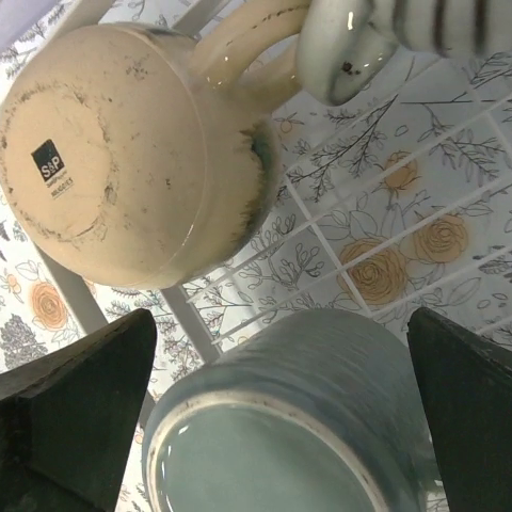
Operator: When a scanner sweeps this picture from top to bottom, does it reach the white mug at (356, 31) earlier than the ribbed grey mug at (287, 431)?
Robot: yes
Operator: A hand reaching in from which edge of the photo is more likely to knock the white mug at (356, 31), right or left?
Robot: right
